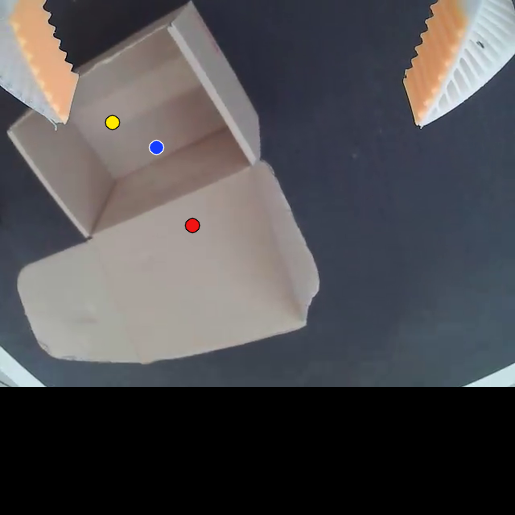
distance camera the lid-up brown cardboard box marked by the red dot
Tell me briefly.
Maybe 14.1 in.

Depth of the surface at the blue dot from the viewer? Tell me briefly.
I'd estimate 17.3 in.

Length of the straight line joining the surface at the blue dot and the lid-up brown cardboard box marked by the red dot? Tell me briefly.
About 4.6 in, straight-line.

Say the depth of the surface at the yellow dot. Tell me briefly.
I'd estimate 16.7 in.

